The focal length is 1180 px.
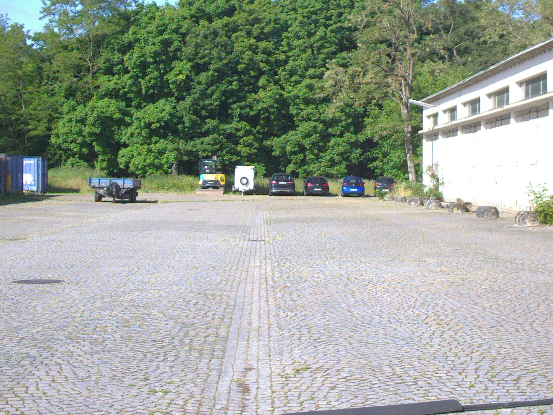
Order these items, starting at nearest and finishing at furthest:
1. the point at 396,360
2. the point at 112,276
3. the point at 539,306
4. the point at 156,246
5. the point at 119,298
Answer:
the point at 396,360 → the point at 539,306 → the point at 119,298 → the point at 112,276 → the point at 156,246

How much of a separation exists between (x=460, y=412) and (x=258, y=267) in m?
12.6

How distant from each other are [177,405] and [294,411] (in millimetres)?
808

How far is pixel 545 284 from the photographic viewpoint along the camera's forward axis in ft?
51.6

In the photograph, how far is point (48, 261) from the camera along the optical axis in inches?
809

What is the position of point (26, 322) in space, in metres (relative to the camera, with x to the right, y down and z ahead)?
(-2.54, 1.16, 11.98)

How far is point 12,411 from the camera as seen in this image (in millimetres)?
7624

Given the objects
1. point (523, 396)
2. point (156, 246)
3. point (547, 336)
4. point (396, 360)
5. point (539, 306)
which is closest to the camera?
point (523, 396)

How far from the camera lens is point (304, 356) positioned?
1020 cm

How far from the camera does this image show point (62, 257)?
21349mm

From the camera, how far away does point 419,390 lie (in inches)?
333

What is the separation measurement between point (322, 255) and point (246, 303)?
830 cm

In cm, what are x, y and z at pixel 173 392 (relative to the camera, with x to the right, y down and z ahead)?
(-74, 132, 849)

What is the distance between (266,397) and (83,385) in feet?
4.36

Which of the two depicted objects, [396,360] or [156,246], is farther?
[156,246]

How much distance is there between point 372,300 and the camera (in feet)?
46.8

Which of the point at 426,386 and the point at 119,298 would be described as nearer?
the point at 426,386

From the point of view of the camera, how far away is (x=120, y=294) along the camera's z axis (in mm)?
14793

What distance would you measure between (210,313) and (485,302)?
3.23 meters

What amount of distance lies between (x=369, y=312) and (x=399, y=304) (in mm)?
795

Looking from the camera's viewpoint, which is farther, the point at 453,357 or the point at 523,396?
the point at 453,357

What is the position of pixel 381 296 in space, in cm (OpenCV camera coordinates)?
(130, 110, 1473)

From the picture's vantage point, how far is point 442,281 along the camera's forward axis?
1629 cm
